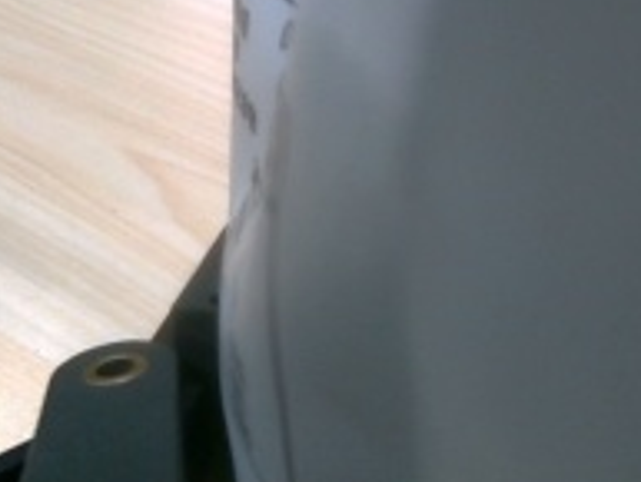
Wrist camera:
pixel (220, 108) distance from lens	0.27 metres
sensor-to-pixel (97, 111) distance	0.26 metres
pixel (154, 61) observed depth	0.28 metres
